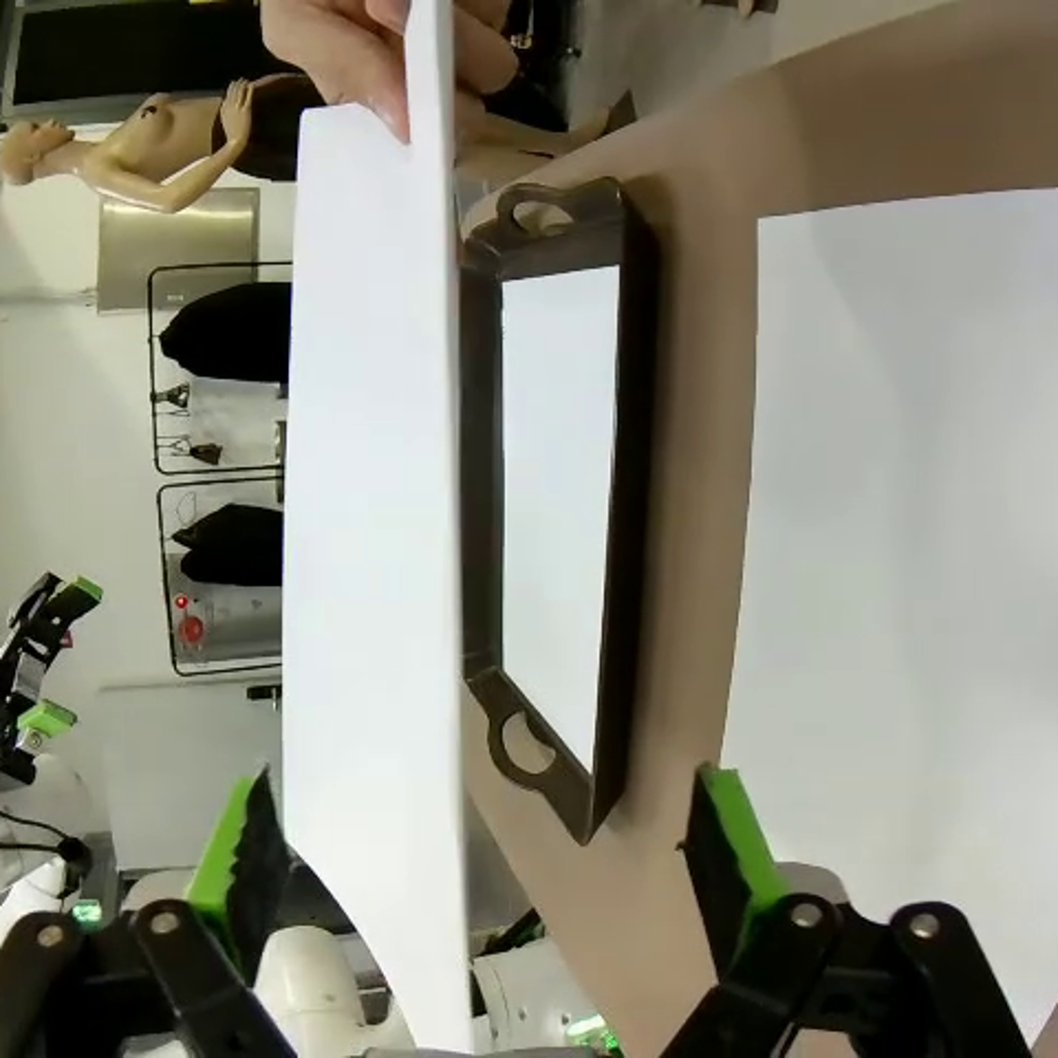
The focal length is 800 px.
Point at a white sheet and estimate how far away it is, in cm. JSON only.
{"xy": [558, 318], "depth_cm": 50.7}
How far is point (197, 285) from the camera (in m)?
3.545
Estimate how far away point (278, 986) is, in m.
0.707
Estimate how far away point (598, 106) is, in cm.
215.3
